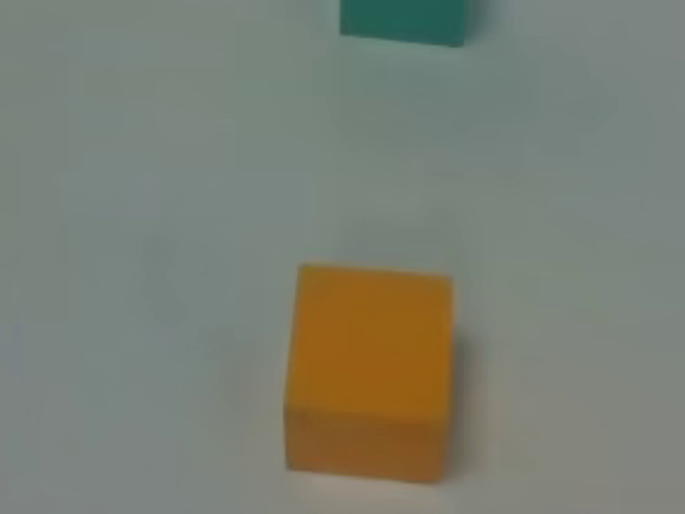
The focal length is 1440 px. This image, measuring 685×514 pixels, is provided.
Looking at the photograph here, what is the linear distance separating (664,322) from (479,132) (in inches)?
3.17

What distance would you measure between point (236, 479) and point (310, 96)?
0.13 metres

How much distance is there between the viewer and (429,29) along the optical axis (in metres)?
0.46

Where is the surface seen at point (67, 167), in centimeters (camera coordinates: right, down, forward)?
(-8.3, -2.7, 43.2)

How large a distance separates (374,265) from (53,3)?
143 millimetres

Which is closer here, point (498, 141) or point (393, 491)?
point (393, 491)

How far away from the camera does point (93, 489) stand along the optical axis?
0.38m

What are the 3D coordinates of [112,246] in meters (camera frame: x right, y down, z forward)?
(-0.066, -0.003, 0.417)

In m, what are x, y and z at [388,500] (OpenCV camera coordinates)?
(0.012, 0.062, 0.380)

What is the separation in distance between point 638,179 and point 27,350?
7.35 inches

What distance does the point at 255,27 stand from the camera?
467 mm

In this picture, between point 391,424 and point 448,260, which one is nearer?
point 391,424

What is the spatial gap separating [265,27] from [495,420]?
153 millimetres

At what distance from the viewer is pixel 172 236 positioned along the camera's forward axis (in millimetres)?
420

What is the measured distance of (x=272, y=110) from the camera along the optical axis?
0.45 m

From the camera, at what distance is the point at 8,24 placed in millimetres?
461

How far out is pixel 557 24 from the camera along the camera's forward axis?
18.64 inches

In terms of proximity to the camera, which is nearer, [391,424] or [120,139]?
[391,424]

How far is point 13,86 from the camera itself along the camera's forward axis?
44.7 cm

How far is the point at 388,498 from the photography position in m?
0.38

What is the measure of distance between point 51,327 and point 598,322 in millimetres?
152
